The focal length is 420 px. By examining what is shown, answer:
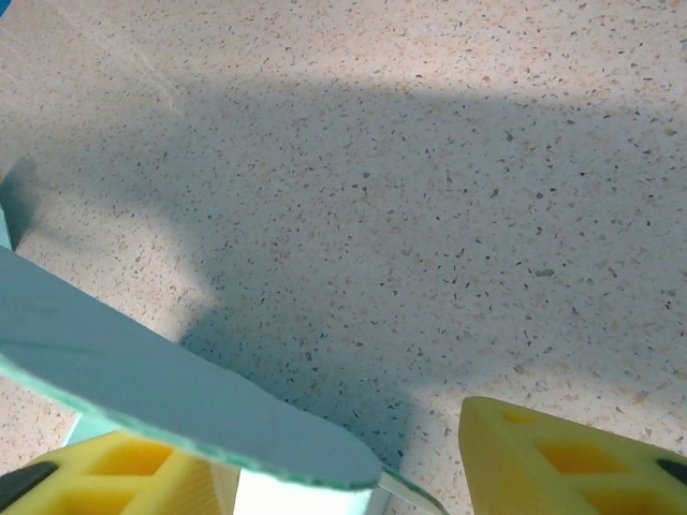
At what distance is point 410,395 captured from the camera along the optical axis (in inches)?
7.55

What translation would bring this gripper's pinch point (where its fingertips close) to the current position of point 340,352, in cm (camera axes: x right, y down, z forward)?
(-0.4, 1.1, 11.9)

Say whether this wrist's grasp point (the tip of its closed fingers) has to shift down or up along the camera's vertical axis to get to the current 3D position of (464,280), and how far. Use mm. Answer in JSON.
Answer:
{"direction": "up", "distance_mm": 26}

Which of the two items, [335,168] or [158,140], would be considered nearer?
[335,168]

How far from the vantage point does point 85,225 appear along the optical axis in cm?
32.8

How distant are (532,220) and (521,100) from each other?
0.227ft

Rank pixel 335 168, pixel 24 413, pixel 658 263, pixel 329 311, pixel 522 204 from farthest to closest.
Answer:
pixel 24 413, pixel 335 168, pixel 329 311, pixel 522 204, pixel 658 263

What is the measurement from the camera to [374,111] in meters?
0.254

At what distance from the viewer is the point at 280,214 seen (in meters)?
0.256

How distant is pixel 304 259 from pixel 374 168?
6.5 cm

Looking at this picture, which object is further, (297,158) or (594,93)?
(297,158)

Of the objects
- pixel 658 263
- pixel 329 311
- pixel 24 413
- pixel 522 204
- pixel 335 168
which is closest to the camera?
pixel 658 263

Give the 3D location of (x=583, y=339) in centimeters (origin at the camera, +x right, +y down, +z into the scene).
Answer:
(9.8, 3.2, 17.2)

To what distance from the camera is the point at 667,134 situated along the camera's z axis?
0.186 m

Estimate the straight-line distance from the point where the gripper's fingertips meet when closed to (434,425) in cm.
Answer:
10.5

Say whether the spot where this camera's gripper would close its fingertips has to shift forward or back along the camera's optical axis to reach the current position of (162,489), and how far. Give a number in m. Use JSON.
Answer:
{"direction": "back", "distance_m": 0.036}

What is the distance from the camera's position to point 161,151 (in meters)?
0.321

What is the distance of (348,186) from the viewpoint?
0.243 m

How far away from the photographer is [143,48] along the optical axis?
382mm

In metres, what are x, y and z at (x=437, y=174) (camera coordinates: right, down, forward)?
(0.049, -0.047, 0.224)

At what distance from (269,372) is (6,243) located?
0.291 meters

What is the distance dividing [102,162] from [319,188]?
21.4 centimetres

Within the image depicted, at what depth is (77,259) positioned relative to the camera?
31.8cm

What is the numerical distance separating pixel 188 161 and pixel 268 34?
0.115 metres

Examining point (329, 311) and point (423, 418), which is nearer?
point (423, 418)

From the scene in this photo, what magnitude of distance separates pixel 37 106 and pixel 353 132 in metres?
0.372

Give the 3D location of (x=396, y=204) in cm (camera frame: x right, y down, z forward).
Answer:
(2.8, -3.1, 22.7)
